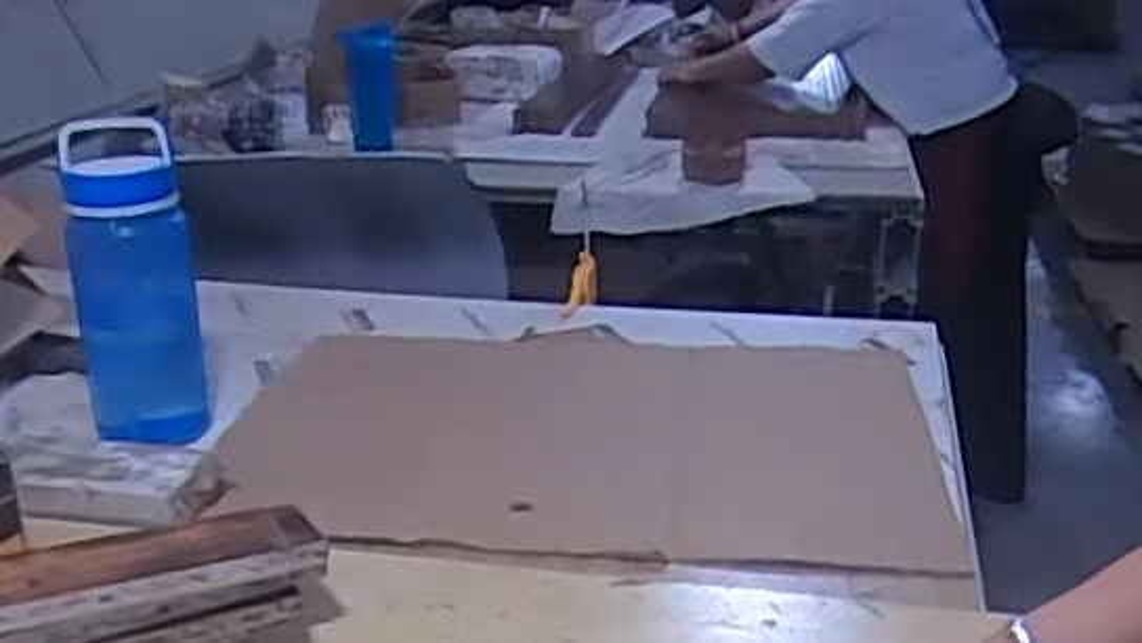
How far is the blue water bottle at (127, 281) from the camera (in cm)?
111.8
